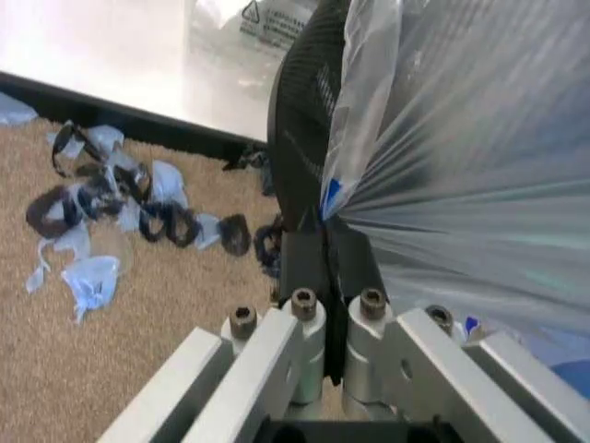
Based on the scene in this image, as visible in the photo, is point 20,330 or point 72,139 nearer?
point 20,330

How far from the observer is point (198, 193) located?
505 mm

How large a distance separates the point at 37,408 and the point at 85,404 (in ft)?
0.142

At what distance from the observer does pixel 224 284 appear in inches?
18.62

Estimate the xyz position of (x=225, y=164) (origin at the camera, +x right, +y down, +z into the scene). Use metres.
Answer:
(-0.123, -0.082, 0.548)

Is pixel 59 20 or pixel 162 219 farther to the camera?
pixel 162 219

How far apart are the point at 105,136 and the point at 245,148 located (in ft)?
0.715

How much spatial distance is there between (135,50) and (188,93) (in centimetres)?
8.1

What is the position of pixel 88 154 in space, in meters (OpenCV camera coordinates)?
(-0.299, -0.077, 0.435)

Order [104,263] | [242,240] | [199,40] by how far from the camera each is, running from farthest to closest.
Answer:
[242,240]
[104,263]
[199,40]

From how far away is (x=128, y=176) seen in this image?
45.3 cm

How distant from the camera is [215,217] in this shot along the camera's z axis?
19.83 inches

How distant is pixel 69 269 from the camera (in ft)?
1.256

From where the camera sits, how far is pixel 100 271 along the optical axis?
0.397 meters

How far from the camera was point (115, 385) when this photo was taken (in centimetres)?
36.3

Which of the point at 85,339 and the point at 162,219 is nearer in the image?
the point at 85,339

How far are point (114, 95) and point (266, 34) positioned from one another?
24.9 cm

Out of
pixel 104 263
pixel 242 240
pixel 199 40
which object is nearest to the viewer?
pixel 199 40

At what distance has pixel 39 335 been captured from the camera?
0.347 m

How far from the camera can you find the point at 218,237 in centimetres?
49.4

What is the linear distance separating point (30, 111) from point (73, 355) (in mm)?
266

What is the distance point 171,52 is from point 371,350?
0.410 m

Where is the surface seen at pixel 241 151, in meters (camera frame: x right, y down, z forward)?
(-0.093, -0.099, 0.544)
